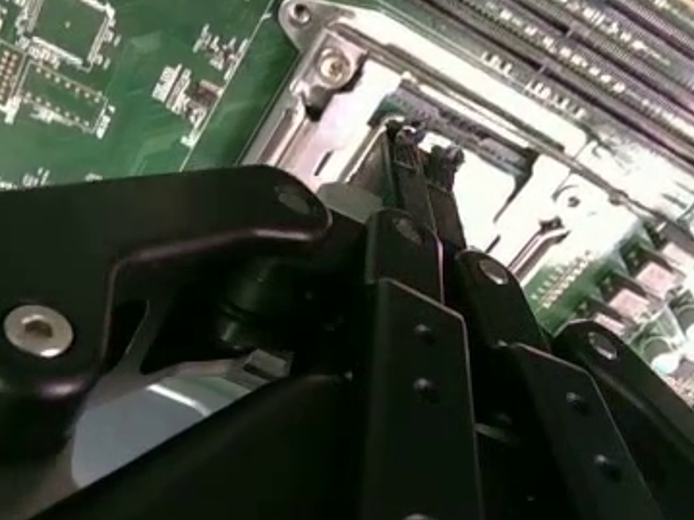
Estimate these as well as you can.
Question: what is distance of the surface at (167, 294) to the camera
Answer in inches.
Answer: Around 3.8 in.

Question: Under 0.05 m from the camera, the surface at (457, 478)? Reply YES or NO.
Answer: NO

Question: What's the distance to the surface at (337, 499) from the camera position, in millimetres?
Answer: Approximately 74 mm.

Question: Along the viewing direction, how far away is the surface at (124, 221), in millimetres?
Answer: 92 mm or so.

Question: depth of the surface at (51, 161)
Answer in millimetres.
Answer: Its depth is about 197 mm.

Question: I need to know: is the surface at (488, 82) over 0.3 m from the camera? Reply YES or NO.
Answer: NO

